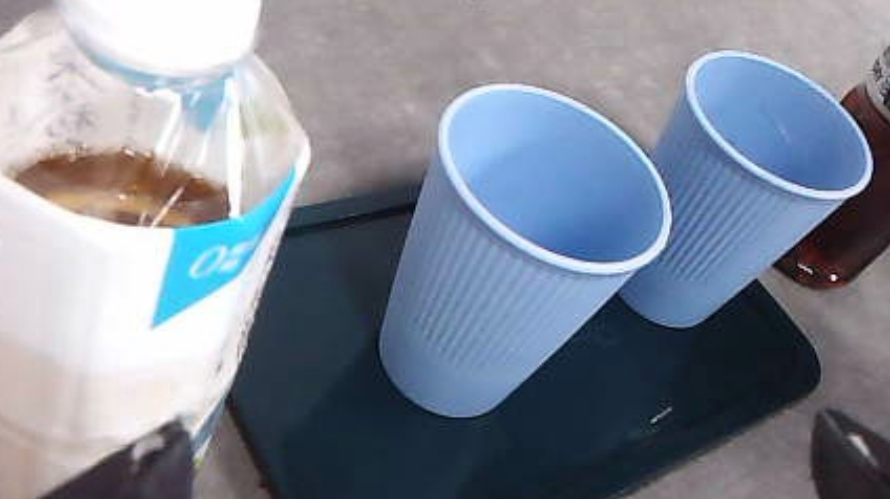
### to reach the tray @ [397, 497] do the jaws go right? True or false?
false

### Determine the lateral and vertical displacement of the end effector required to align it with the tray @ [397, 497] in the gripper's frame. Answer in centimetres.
left by 3.8 cm and down by 13.9 cm

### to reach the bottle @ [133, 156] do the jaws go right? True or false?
false

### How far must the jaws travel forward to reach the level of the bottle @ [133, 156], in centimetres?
5.0 cm

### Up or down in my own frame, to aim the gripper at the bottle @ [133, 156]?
up

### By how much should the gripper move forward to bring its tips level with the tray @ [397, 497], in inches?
6.8 in

